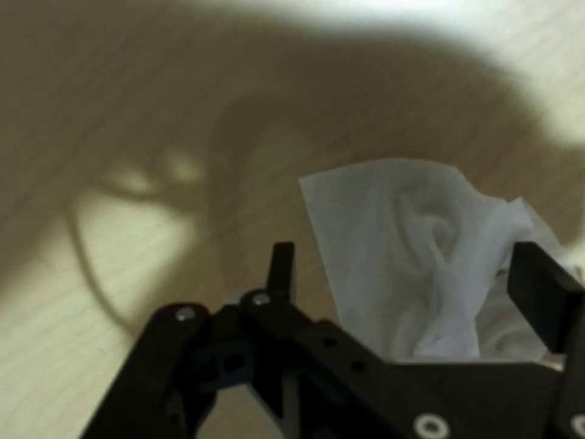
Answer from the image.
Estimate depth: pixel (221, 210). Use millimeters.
Maybe 198 mm.
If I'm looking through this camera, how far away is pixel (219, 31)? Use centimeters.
Approximately 17.6 cm.
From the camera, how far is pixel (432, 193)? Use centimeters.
Its depth is about 17.8 cm.
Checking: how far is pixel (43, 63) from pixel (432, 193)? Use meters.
Roughly 0.168 m in a straight line.
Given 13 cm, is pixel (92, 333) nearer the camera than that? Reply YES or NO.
NO
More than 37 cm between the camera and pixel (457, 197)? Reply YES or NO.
NO
